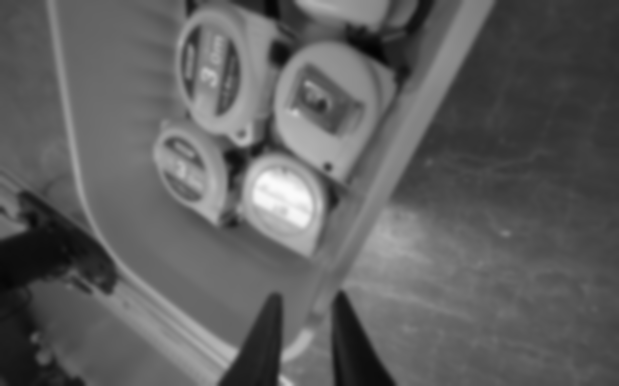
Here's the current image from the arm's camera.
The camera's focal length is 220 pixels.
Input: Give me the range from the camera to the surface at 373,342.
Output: 171 millimeters
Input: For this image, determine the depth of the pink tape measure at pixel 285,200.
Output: 133 millimeters
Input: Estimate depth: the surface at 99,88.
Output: 121 millimeters
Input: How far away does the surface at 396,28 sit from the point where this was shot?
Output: 102 millimeters
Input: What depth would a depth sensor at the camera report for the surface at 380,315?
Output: 162 millimeters
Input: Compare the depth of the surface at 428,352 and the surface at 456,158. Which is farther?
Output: the surface at 428,352
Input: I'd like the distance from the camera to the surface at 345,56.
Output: 95 millimeters
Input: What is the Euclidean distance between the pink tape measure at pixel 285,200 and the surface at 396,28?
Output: 100 millimeters
